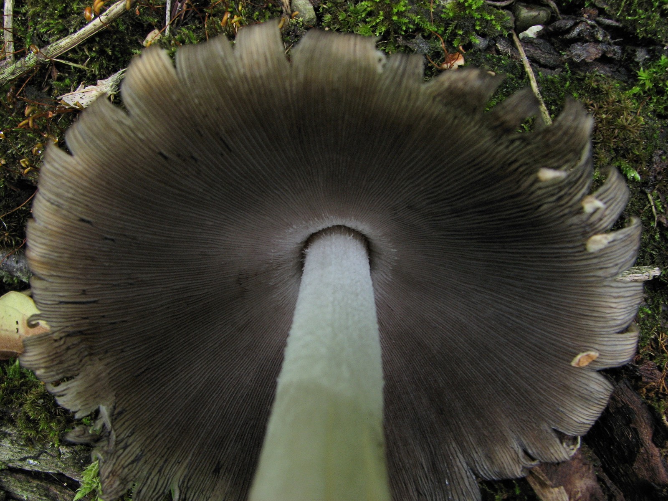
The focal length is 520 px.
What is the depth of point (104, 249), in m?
0.07
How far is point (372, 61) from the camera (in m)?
0.06
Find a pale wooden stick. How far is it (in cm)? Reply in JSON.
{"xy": [532, 79], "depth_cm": 9.3}
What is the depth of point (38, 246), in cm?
6.8
